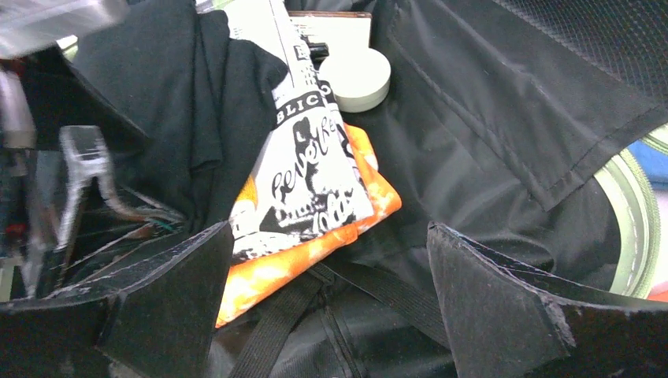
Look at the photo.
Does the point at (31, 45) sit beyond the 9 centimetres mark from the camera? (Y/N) Y
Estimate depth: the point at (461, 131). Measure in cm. 30 centimetres
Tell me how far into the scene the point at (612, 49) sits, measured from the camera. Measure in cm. 21 centimetres
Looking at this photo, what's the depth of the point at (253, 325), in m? 0.25 metres
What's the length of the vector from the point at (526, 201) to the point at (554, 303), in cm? 22 centimetres
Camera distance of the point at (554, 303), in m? 0.06 metres
